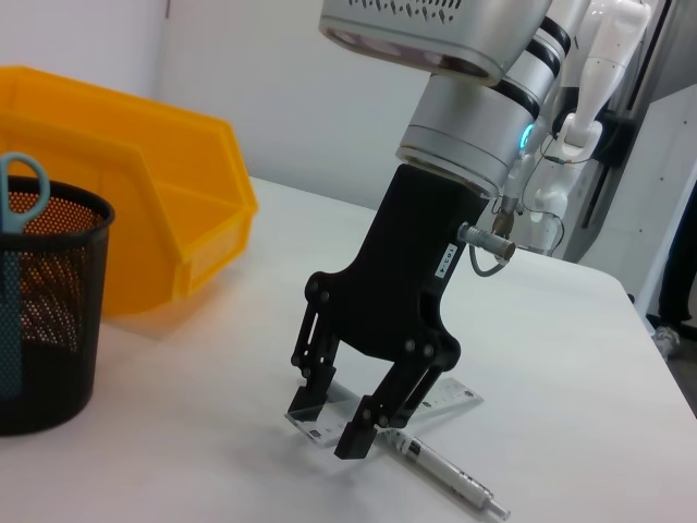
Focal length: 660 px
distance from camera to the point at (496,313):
23.6 in
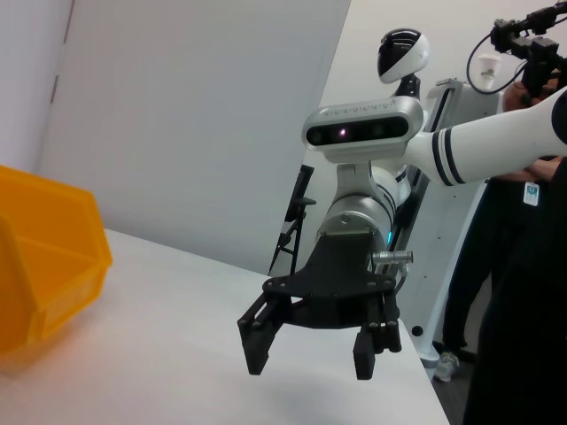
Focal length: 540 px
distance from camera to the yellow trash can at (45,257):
20.6 in
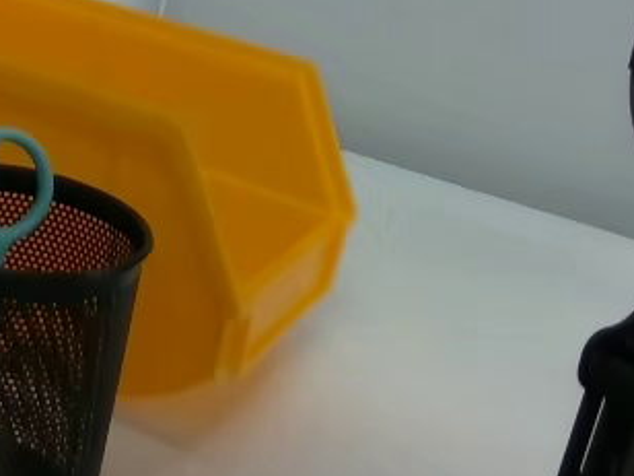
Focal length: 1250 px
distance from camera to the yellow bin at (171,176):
17.0 in
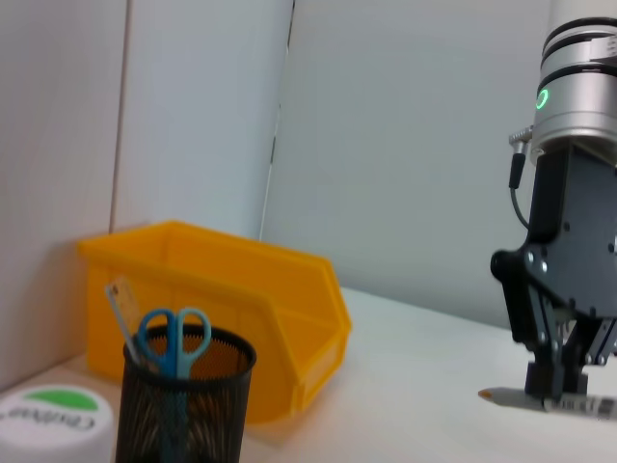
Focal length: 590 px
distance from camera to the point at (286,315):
23.2 in
